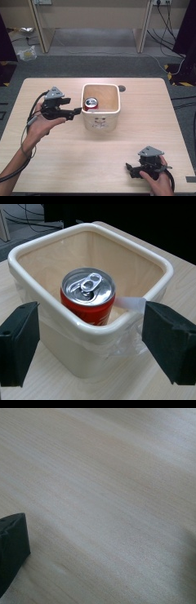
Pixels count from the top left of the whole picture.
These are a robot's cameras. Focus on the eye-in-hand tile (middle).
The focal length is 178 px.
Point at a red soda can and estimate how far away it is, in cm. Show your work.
Location: (87, 299)
Edge pixels: (61, 286), (112, 303)
Apparent span = sqrt((112 - 61)**2 + (303 - 286)**2) = 54 px
Real span ~ 5.2 cm
Distance = focal length * real span / apparent span = 178 * 5.2 / 54 = 17.1 cm
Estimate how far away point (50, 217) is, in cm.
162.0
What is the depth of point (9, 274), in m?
0.405
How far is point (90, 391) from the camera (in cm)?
25.4
